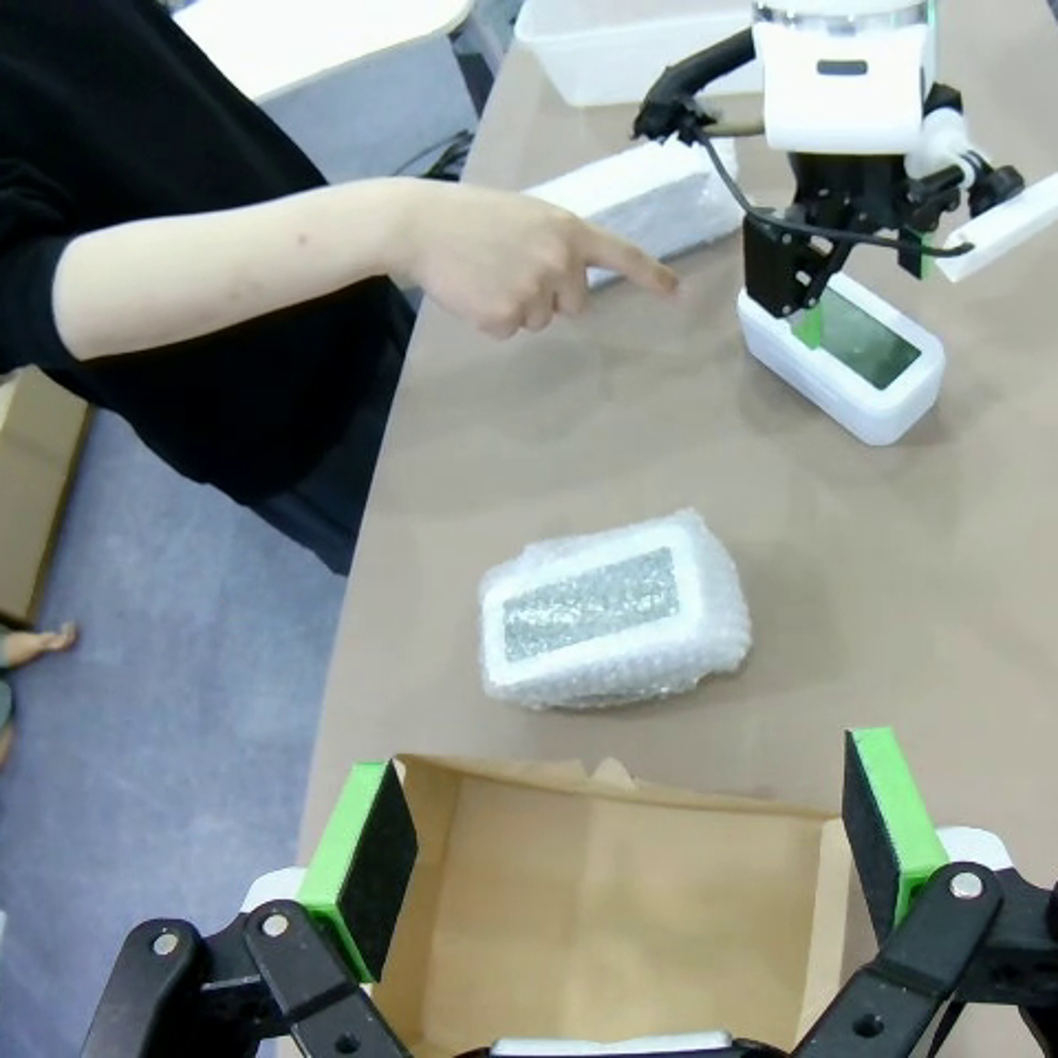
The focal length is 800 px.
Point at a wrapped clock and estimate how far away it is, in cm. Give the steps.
Location: (616, 611)
Endpoints: (482, 644), (741, 590)
Apparent size = sqrt((741 - 482)^2 + (644 - 590)^2) = 265 px
Actual size: about 15.2 cm
Distance from the camera = focal length * actual size / apparent size = 800 * 15.2 / 265 = 45.9 cm
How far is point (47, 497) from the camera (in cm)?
209.6
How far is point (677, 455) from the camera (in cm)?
53.4
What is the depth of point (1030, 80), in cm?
58.0
